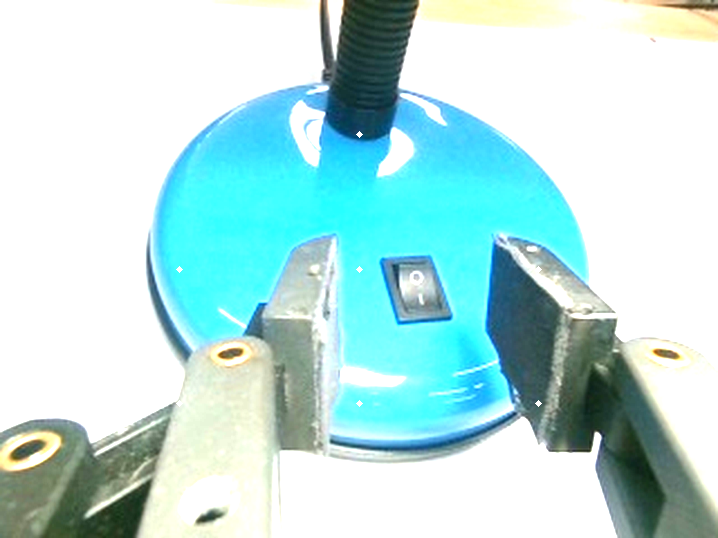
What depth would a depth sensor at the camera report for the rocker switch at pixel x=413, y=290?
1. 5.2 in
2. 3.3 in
1.
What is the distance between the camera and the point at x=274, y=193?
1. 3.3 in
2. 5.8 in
2.
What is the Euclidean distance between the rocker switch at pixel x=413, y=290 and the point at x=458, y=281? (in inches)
0.6 in
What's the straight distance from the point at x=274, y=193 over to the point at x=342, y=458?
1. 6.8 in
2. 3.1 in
2.
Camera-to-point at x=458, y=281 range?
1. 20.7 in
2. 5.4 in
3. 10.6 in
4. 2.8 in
2.
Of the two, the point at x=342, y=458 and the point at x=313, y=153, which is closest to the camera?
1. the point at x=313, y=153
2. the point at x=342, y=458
2.
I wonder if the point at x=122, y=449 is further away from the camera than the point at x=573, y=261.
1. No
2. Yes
1.
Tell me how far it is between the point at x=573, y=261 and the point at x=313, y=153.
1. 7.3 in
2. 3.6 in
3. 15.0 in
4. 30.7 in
2.
